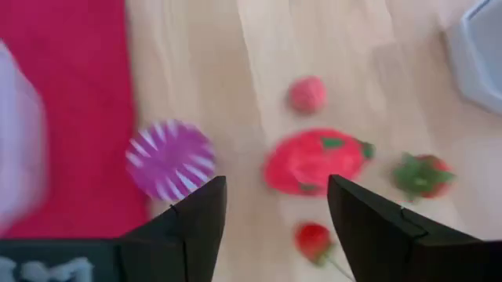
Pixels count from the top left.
### Is the strawberry at x=424, y=176 leftwards compared to the claw?
no

### Measured only along the gripper's pointing direction, how far away from the fingertips is the strawberry at x=424, y=176?
67 millimetres

### how much sideways and how much vertical for the gripper to target the red fruit at x=314, y=243
34 millimetres right, 73 millimetres down

### What's the camera depth reading for the red fruit at x=314, y=243?
178 millimetres

